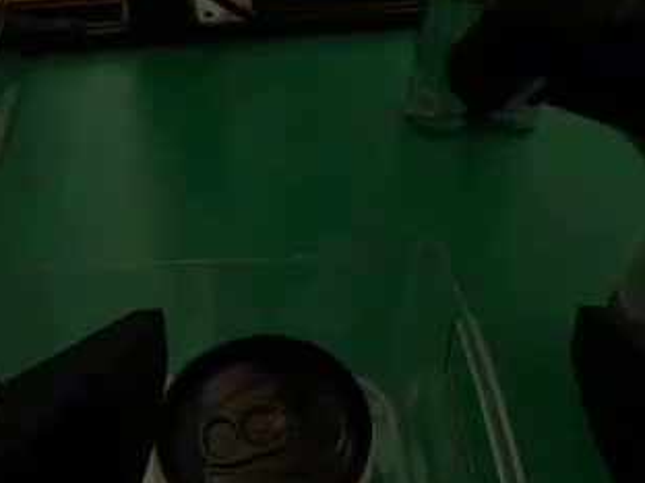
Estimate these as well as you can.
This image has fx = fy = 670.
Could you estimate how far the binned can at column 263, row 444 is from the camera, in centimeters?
16.8 centimeters
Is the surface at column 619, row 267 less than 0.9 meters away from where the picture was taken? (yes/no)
yes
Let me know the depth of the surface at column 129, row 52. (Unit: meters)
0.586 meters
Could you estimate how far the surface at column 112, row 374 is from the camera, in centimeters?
8.2 centimeters
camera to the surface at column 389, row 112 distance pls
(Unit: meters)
0.543 meters
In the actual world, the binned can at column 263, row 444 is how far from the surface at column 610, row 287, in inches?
12.6 inches
